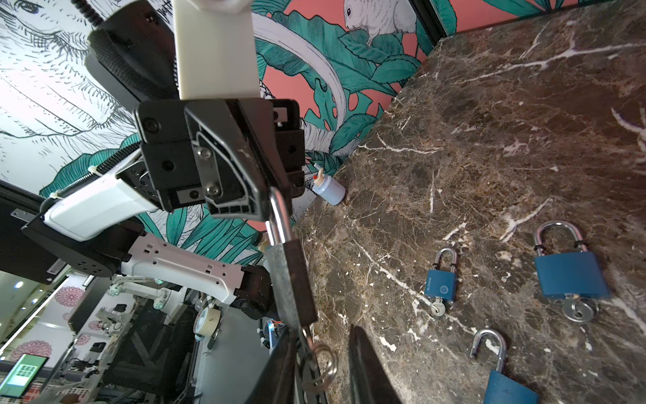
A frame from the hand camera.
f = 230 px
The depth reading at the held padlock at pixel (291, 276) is 79 millimeters.
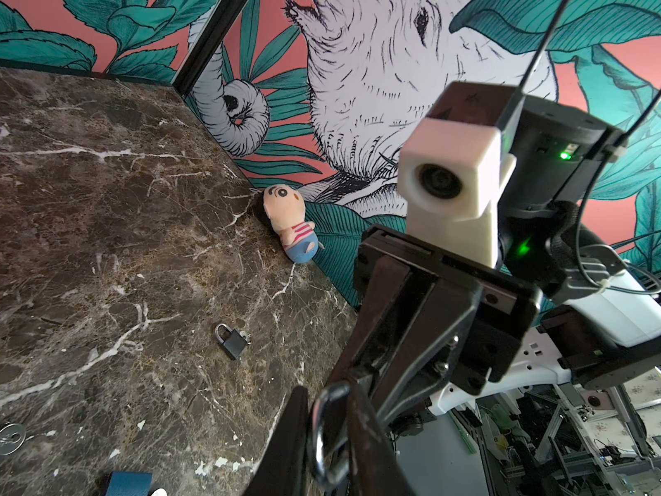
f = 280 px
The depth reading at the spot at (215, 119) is 714 millimeters.
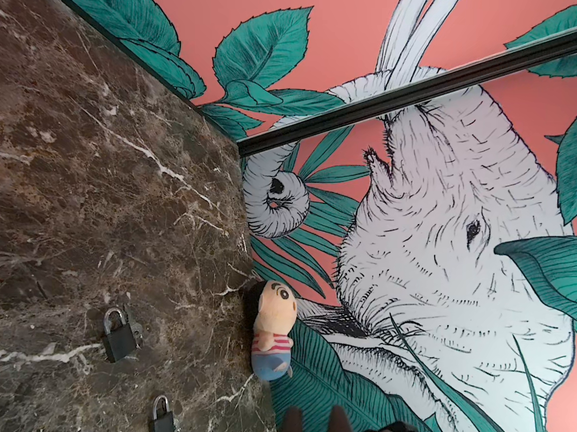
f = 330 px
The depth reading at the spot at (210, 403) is 499 millimeters.
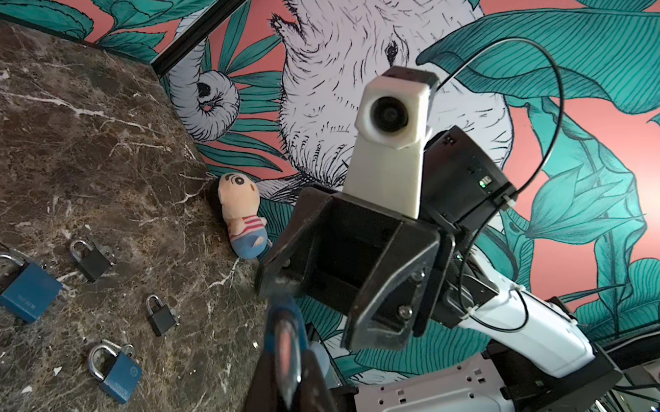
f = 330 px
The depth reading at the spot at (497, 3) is 662 millimeters.
